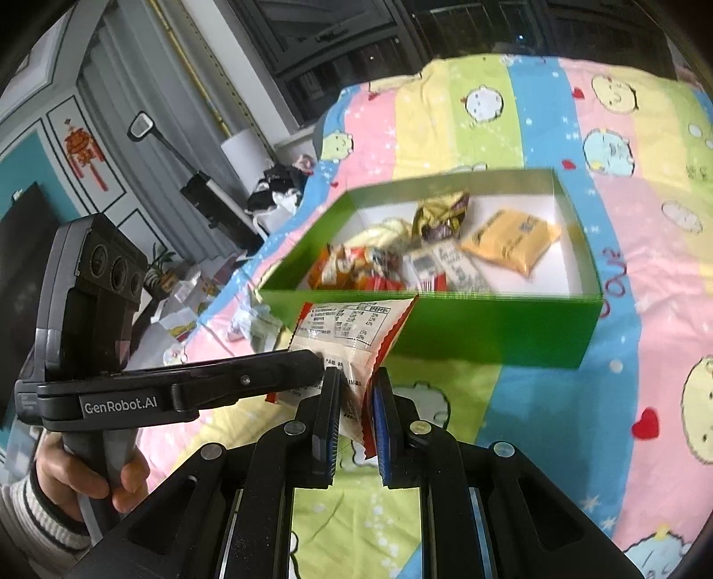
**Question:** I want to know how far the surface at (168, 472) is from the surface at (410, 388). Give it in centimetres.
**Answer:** 28.0 centimeters

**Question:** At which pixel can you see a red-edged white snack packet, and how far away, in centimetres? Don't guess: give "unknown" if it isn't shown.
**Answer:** (352, 343), 12.3 centimeters

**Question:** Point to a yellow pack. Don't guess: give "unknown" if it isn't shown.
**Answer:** (508, 241)

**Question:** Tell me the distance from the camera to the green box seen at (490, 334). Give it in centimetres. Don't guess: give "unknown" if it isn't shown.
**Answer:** 15.6 centimeters

